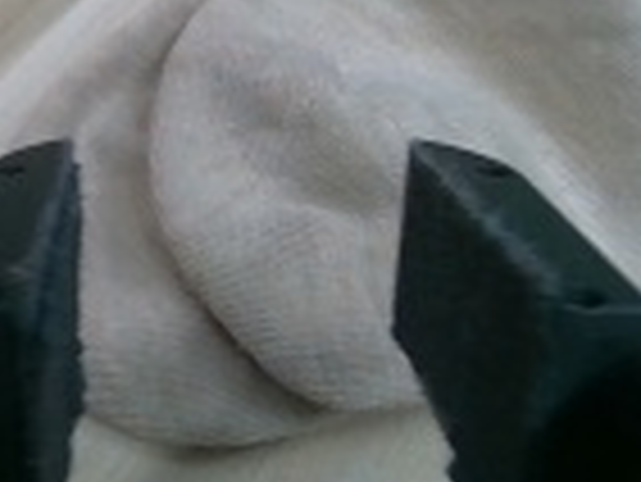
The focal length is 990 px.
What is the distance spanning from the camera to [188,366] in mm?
132

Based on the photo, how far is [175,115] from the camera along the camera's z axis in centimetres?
14.7

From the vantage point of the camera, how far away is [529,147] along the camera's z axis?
0.154 m

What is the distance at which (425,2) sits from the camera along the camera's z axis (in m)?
0.165

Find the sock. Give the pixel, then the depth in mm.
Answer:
[461,43], 164 mm

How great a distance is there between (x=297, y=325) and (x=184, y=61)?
0.053 m

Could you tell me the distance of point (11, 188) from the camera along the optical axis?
0.290ft

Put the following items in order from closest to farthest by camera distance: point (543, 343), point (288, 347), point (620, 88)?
point (543, 343), point (288, 347), point (620, 88)

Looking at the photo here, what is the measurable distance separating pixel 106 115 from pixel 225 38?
0.023m

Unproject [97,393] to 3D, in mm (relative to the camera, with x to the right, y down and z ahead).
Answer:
(-30, 21, 133)

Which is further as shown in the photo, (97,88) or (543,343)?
(97,88)

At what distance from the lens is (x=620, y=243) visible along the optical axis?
15.3cm

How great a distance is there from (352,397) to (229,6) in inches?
2.70

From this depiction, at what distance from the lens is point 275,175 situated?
140 millimetres

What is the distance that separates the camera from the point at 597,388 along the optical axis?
77 mm

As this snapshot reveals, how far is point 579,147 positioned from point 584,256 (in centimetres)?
7.6

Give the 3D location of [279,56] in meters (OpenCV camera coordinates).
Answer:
(-0.007, -0.028, 0.149)

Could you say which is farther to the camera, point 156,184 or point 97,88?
point 97,88
